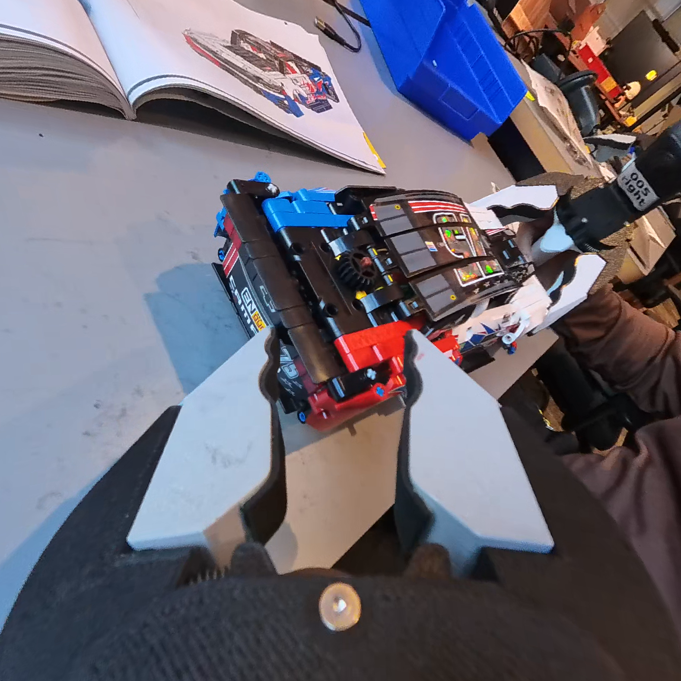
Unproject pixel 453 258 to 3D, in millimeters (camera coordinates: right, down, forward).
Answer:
(62, -43, 192)

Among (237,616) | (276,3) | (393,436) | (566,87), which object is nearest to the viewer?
(237,616)

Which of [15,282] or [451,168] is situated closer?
[15,282]

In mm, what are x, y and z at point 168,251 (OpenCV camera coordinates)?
(-96, -49, 201)

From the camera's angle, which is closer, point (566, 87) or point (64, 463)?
point (64, 463)

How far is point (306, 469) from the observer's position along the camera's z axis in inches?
7.29

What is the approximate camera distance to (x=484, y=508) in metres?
0.065

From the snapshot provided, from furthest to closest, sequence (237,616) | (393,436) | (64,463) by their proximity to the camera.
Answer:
1. (393,436)
2. (64,463)
3. (237,616)

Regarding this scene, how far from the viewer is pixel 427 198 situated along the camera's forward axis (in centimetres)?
20.8

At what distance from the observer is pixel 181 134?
0.250 metres

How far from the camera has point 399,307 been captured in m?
0.168

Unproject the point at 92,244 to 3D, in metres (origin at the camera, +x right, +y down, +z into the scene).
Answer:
(-0.123, -0.047, 0.178)

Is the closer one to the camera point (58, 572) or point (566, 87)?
point (58, 572)

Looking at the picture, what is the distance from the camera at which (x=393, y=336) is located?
6.37 inches

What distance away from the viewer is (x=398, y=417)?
24.1 centimetres

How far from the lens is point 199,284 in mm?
202

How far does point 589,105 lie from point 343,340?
1026 millimetres

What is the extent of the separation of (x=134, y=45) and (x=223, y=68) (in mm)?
75

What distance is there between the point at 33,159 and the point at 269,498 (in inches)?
8.50

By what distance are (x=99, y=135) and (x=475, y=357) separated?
28.6 centimetres

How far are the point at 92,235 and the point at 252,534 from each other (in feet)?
0.590

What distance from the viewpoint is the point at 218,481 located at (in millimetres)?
71

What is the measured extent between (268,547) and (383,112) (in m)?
0.516
